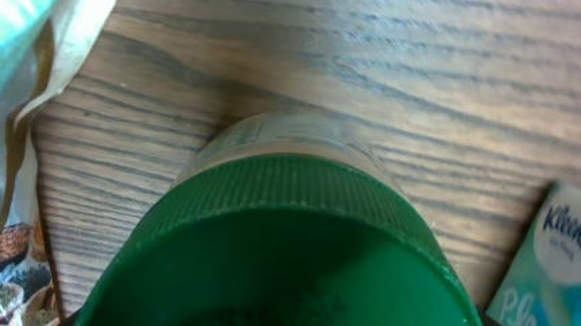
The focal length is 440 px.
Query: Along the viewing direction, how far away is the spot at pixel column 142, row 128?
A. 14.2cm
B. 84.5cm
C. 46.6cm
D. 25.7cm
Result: A
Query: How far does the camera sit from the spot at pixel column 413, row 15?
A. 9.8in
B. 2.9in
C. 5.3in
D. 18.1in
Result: C
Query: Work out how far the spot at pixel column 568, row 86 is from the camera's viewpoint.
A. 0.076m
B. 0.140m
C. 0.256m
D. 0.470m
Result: B
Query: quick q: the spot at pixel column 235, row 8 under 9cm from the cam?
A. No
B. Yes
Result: A
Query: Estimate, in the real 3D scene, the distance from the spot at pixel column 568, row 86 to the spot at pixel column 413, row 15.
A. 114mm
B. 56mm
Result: B
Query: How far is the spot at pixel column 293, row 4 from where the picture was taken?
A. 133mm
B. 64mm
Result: A
